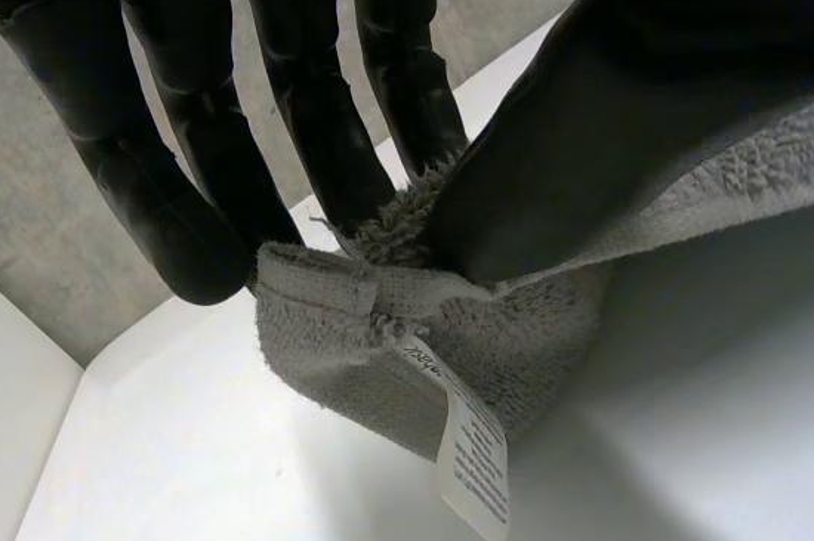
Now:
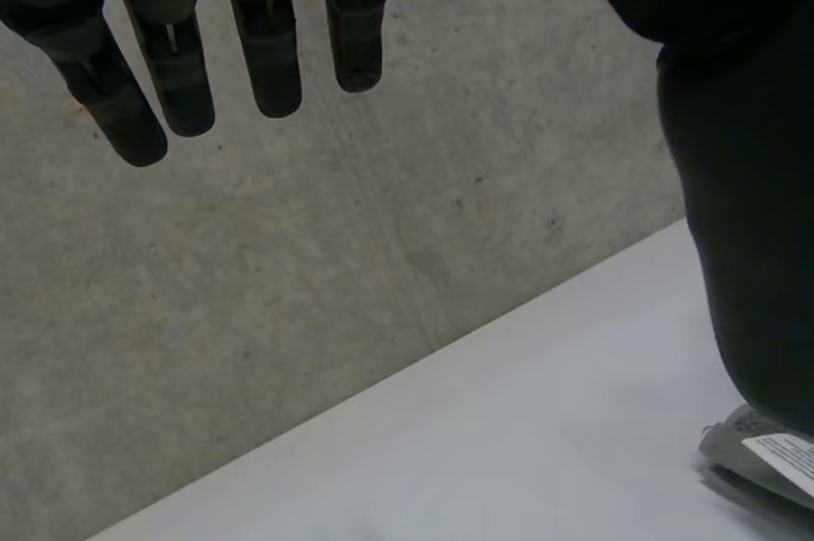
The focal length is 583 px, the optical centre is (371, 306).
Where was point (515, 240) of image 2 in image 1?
out of view
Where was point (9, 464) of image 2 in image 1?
[78, 243]
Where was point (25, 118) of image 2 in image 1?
out of view
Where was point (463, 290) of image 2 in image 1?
[488, 9]
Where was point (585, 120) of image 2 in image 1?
out of view
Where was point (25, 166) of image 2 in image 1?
out of view
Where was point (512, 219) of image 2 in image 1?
out of view
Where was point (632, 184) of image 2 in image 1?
out of view
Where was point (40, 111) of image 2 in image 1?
out of view
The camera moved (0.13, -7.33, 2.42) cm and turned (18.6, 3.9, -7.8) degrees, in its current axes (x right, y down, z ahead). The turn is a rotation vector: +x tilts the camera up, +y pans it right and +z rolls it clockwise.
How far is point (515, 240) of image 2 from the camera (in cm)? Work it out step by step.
Match in image 1: out of view, so can't triangulate
Depth ≈ 73.9 cm
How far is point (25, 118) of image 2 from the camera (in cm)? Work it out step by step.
Match in image 1: out of view, so can't triangulate
Depth ≈ 57.0 cm
